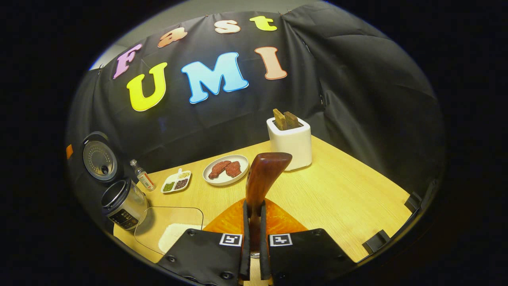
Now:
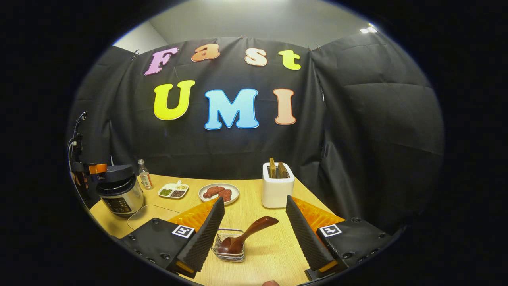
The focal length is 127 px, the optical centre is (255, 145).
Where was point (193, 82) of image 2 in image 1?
[164, 63]
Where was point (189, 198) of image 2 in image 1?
[194, 185]
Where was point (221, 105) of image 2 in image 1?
[202, 74]
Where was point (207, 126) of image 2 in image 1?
[192, 100]
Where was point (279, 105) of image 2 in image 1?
[266, 62]
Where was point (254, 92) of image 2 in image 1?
[235, 54]
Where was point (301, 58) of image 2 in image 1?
[275, 21]
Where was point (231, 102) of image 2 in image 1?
[211, 69]
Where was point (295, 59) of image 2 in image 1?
[269, 22]
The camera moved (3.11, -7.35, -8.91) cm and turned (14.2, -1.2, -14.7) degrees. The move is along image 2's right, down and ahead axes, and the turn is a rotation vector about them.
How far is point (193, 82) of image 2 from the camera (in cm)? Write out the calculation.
Match in image 1: (164, 63)
Lens distortion: too large to triangulate
Depth: about 73.0 cm
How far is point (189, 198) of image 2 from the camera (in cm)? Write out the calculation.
Match in image 1: (194, 185)
Lens distortion: too large to triangulate
Depth: about 50.8 cm
